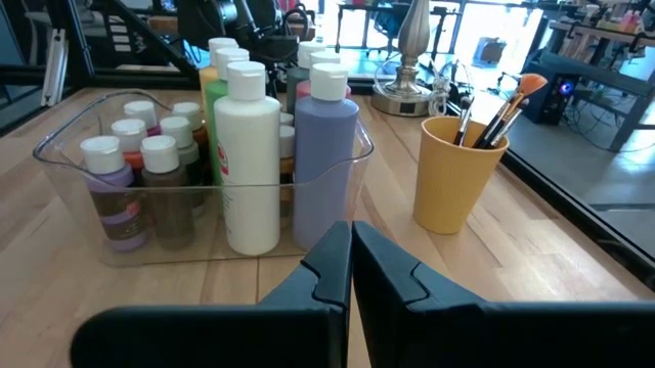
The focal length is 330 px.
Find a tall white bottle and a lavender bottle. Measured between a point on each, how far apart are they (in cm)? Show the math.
Tall white bottle: pixel (247, 111), depth ≈ 22.9 cm
Lavender bottle: pixel (325, 112), depth ≈ 24.2 cm
Gap in the image plane ≈ 5.5 cm
Depth gap = 24.2 - 22.9 = 1.3 cm
Total distance = sqrt(gap in the image plane^2 + depth gap^2) = sqrt(5.5^2 + 1.3^2) = 5.7 cm
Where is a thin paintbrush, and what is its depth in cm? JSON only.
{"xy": [465, 117], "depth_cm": 34.1}
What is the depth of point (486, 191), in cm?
43.1
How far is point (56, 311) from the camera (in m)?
0.244
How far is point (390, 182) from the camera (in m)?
0.436
